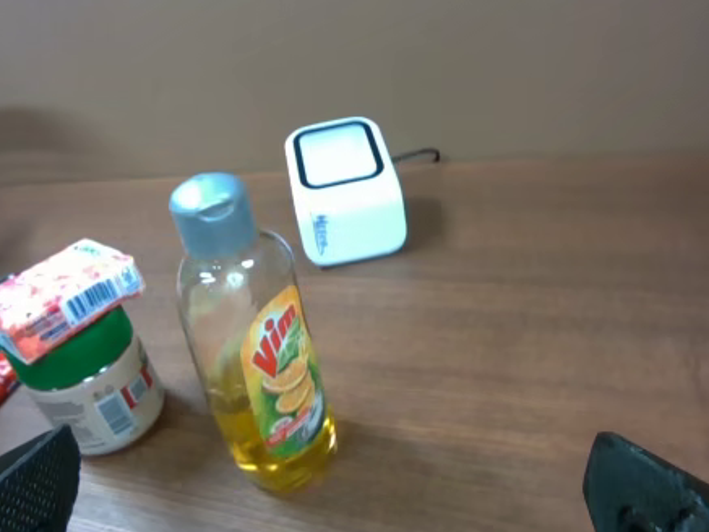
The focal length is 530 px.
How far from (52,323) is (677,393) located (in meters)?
0.333

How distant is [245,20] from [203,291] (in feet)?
1.502

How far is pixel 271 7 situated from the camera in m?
0.557

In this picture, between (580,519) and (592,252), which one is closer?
(580,519)

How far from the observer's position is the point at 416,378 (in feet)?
1.079

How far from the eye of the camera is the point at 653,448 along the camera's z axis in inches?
10.48

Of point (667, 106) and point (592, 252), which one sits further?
point (667, 106)

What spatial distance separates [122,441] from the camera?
304 millimetres

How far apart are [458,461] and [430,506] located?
1.18 inches

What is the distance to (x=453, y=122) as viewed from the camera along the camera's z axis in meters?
0.582

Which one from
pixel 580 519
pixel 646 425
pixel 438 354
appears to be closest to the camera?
pixel 580 519

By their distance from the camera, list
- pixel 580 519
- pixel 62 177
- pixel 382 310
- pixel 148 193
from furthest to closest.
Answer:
pixel 62 177, pixel 148 193, pixel 382 310, pixel 580 519

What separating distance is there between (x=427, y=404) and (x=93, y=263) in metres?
0.206

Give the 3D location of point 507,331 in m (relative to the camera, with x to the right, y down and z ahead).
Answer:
(0.101, 0.044, 0.353)

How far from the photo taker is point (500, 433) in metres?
0.286

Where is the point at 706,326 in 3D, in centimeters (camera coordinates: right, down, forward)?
(21.6, 3.7, 33.0)

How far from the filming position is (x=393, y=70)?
0.565 metres

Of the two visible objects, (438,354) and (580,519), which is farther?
(438,354)

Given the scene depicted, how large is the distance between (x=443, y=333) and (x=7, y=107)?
2.332 ft

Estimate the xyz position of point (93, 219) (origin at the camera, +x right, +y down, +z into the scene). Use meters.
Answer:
(-0.317, -0.056, 0.624)

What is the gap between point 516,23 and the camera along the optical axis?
512 mm

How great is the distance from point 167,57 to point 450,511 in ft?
1.915

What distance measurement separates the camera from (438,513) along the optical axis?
9.96 inches
